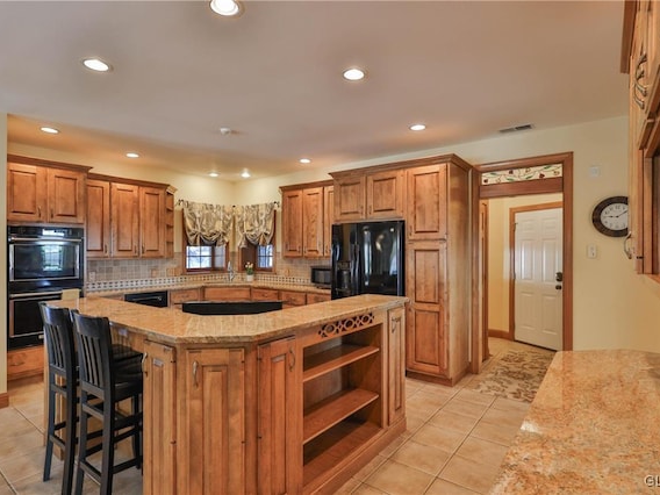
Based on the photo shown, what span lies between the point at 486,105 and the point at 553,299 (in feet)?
11.4

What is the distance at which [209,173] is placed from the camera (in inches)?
238

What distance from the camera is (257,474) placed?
5.92ft

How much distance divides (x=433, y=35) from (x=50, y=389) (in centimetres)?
321

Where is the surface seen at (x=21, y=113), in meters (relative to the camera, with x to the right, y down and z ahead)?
(-2.79, -1.21, 3.22)

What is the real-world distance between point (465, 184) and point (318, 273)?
7.62 ft

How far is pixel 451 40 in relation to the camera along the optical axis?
2.23 m

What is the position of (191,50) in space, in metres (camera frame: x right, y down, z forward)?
(-0.86, -1.22, 2.25)

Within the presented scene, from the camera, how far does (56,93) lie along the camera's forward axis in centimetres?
281

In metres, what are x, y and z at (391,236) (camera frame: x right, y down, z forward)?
(0.68, -0.12, 4.23)

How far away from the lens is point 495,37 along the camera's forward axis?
2.22m

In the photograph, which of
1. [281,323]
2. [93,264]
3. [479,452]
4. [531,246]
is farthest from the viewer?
[531,246]

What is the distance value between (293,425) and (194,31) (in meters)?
2.25

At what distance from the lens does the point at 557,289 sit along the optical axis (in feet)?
17.7

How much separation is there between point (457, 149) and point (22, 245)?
4894mm

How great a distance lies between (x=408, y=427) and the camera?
10.2 feet

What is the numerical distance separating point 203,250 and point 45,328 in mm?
4115

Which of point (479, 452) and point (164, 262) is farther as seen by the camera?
point (164, 262)

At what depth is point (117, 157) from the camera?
487 centimetres

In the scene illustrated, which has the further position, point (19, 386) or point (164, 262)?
point (164, 262)

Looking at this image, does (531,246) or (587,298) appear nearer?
(587,298)

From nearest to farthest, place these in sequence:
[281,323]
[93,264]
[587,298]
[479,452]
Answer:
[281,323], [479,452], [587,298], [93,264]

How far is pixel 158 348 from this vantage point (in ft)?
5.80
